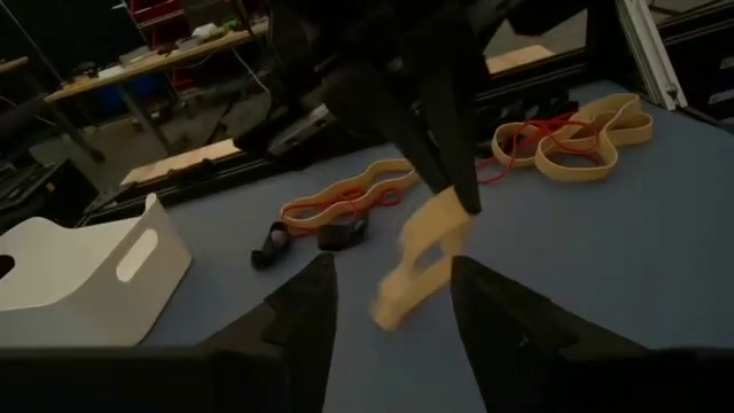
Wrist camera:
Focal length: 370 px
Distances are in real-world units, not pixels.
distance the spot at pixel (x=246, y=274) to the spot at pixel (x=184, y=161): 37.0 centimeters
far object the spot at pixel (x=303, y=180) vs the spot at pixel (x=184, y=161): the spot at pixel (x=184, y=161)
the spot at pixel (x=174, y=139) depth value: 329.9 centimeters
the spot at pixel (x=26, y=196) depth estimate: 172.1 centimeters
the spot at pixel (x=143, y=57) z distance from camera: 262.3 centimeters
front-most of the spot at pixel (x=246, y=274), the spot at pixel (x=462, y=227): the spot at pixel (x=462, y=227)
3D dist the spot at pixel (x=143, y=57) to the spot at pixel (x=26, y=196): 136.4 centimeters
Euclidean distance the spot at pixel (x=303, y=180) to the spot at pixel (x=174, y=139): 333.1 centimeters
